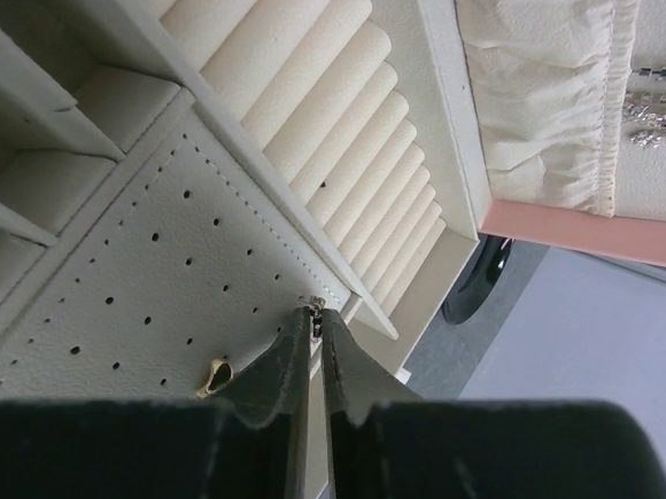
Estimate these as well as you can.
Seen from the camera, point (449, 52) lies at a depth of 150 mm.
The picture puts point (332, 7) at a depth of 121 mm.
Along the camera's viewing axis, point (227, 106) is 106 mm out.
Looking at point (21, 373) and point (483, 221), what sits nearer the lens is point (21, 373).
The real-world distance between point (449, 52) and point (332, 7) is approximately 49 mm.
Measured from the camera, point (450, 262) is 222 mm away.
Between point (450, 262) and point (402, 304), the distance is 32 mm.
